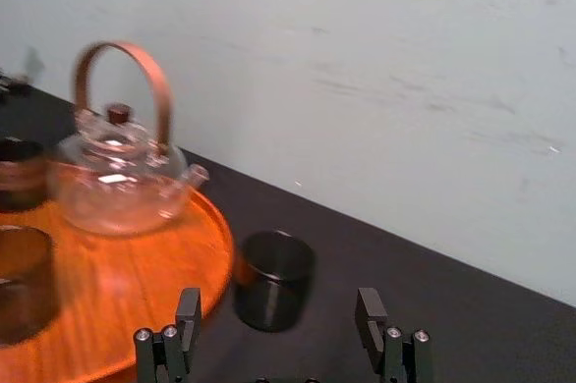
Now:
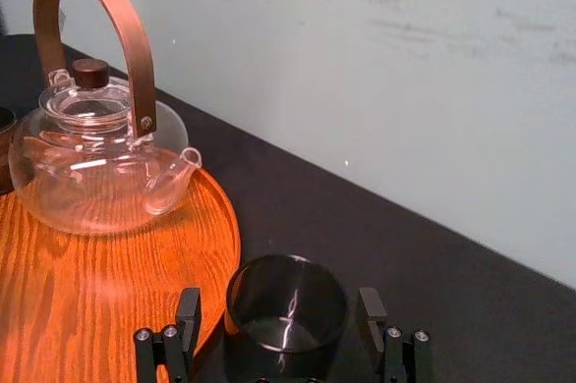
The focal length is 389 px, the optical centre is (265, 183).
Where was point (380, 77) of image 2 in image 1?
[321, 118]
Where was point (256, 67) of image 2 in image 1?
[224, 111]
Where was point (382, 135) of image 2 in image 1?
[324, 160]
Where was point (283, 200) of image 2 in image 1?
[253, 211]
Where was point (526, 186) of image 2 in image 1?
[423, 192]
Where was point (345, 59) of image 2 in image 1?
[295, 105]
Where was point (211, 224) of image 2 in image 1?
[203, 227]
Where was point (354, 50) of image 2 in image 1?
[301, 99]
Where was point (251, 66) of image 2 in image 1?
[220, 110]
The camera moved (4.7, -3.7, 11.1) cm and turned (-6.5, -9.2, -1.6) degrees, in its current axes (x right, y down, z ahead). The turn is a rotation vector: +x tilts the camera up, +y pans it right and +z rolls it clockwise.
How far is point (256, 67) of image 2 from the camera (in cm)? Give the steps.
In image 1: (224, 111)
Lens distortion: small
With the camera's turn undone = (224, 111) rotated by (6.5, 9.2, 1.6) degrees = (289, 64)
Disparity in x = 289 − 256 = 33 px
Pixels from centre = 289 − 265 = 24 px
Depth = (focal length × move right − pixels from centre × move ahead) / disparity = (389 × 4.7 − 24 × 11.1) / 33 = (1828.3 − 266.4) / 33 = 1561.9 / 33 = 47.3 cm
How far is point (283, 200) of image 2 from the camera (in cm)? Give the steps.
In image 1: (253, 211)
Lens distortion: small
With the camera's turn undone = (253, 211) rotated by (6.5, 9.2, 1.6) degrees = (316, 167)
Disparity in x = 316 − 283 = 33 px
Pixels from centre = 316 − 265 = 51 px
Depth = (focal length × move right − pixels from centre × move ahead) / disparity = (389 × 4.7 − 51 × 11.1) / 33 = (1828.3 − 566.1) / 33 = 1262.2 / 33 = 38.2 cm
